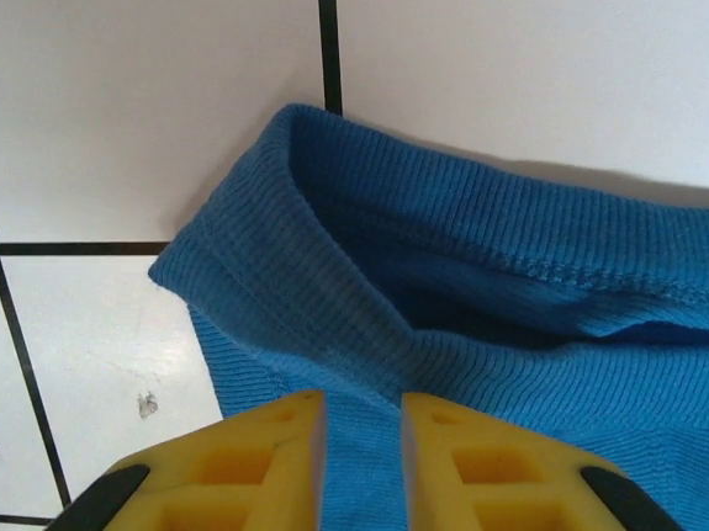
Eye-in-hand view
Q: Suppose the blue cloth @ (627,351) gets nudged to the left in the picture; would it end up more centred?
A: Yes.
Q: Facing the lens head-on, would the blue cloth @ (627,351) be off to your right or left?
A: Left.
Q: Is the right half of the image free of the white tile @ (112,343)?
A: Yes.
